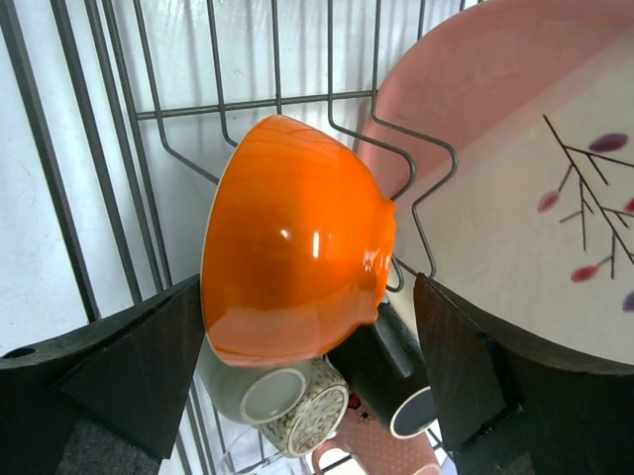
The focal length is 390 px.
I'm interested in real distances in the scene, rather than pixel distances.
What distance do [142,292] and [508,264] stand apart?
209 mm

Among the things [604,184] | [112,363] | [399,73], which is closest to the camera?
[112,363]

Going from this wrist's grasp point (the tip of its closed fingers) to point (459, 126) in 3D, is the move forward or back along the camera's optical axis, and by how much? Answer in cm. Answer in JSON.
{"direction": "forward", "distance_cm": 4.7}

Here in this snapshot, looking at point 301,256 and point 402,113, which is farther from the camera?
point 402,113

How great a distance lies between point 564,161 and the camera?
6.56 inches

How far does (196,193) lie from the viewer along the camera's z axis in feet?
0.738

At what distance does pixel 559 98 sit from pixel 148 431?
0.618 feet

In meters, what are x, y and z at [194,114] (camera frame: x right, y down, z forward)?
(-0.066, -0.061, 0.197)

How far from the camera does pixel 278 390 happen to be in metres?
0.219

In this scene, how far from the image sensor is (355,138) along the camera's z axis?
254 millimetres

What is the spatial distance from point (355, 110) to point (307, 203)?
0.135 meters

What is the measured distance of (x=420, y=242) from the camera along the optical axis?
0.763ft

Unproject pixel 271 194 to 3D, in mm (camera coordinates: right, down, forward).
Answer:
(-18, -14, 130)

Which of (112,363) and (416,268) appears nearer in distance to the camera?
(112,363)

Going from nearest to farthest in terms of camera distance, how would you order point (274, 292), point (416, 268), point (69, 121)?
point (274, 292), point (69, 121), point (416, 268)

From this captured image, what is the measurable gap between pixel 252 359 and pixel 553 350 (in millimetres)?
107

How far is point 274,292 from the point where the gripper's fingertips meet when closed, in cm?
2.1

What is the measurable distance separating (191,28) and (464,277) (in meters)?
0.193

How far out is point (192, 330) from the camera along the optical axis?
5.06 inches

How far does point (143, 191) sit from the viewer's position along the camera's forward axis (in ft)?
0.691

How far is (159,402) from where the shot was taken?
4.12 inches

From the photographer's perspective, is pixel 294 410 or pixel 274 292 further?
pixel 294 410

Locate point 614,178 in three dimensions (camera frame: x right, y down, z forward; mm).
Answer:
(116, -23, 154)

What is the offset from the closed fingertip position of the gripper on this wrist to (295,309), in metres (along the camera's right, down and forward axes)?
(-0.005, 0.007, -0.013)

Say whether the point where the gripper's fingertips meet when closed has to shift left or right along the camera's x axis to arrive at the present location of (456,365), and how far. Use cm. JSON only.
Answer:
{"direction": "right", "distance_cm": 3.9}

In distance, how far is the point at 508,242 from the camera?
19.7cm
